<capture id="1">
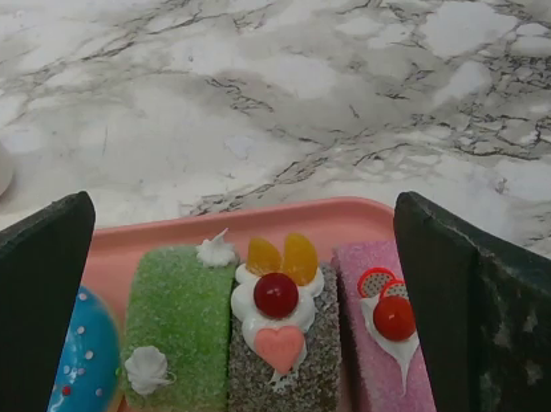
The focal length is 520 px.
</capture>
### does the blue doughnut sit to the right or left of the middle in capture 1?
left

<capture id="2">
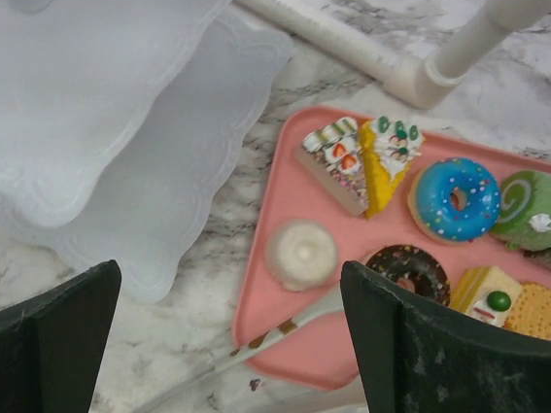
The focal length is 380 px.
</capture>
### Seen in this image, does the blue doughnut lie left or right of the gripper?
right

